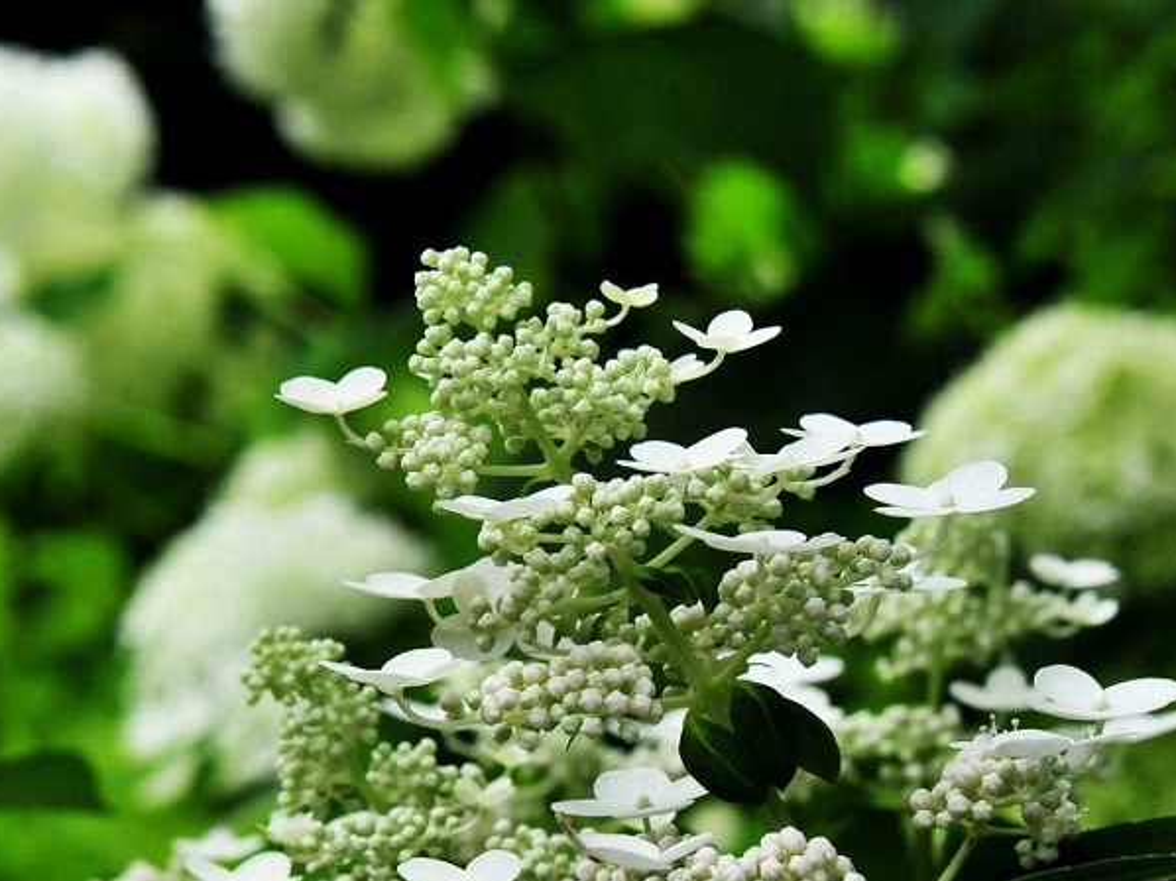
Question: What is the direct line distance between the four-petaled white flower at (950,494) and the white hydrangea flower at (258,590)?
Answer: 56.7 cm

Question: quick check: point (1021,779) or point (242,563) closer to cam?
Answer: point (1021,779)

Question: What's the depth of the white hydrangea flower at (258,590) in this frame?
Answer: 111.1 cm

